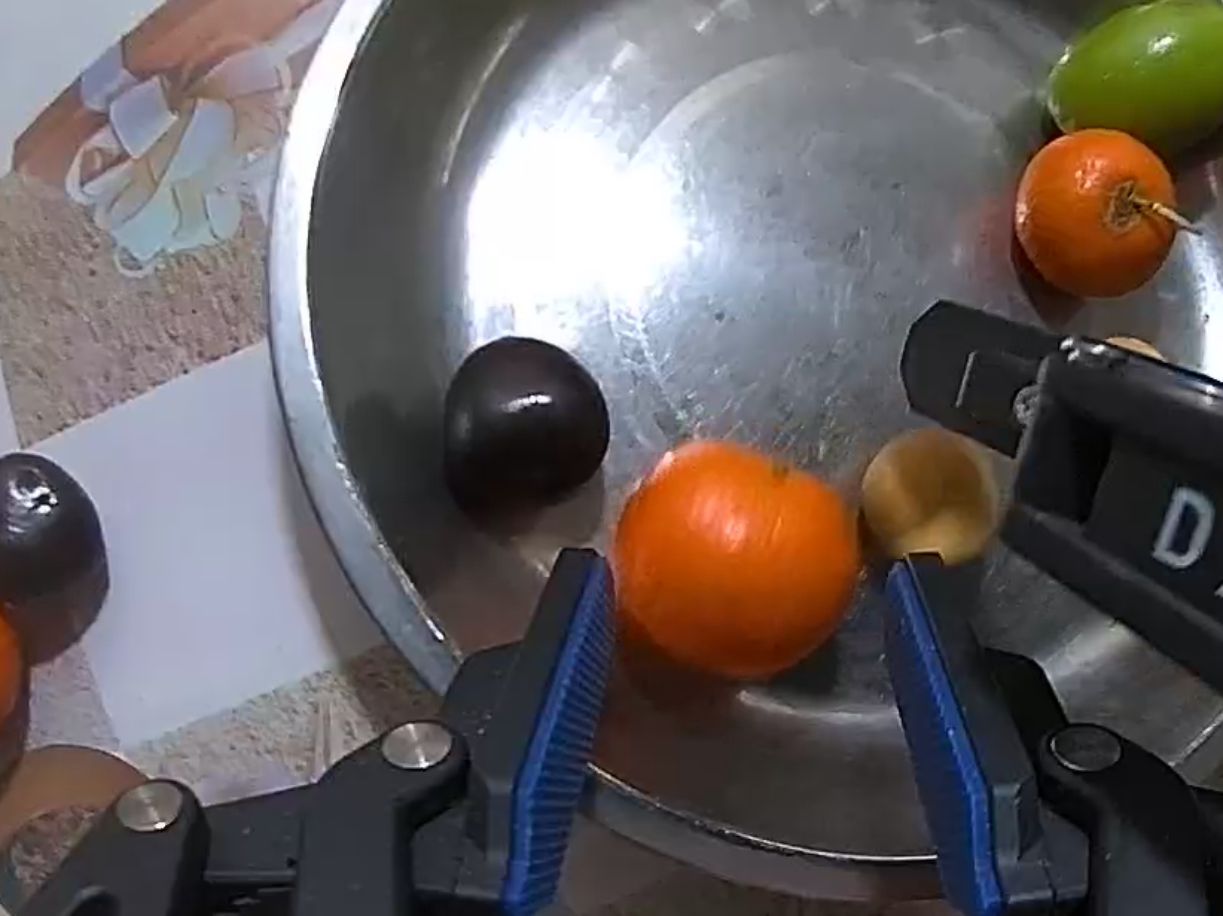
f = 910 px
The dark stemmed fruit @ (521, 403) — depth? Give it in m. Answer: 0.148
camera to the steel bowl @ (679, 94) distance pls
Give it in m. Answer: 0.196
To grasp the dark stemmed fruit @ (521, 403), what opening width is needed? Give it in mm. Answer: 28
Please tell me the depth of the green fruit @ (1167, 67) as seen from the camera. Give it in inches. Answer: 7.4
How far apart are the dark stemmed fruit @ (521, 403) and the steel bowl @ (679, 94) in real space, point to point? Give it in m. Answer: 0.083
